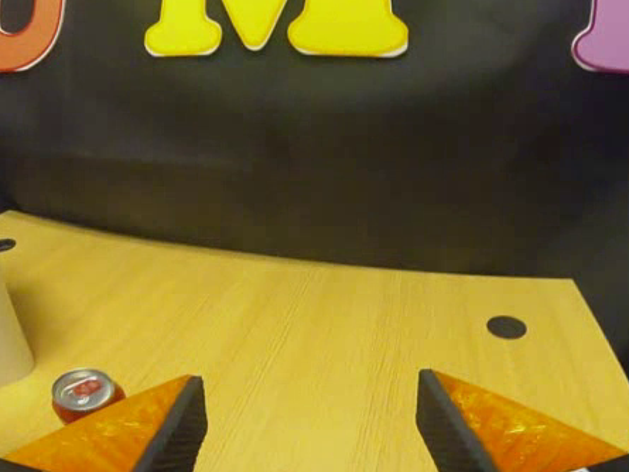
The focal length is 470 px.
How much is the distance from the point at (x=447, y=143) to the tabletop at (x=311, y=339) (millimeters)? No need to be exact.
They're about 321 mm apart.
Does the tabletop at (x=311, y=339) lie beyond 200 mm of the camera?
Yes.
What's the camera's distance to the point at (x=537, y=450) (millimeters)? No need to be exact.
It's 93 mm away.
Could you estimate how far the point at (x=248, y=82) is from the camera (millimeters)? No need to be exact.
About 545 mm.
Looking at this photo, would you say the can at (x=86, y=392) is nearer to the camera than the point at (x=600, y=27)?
Yes.
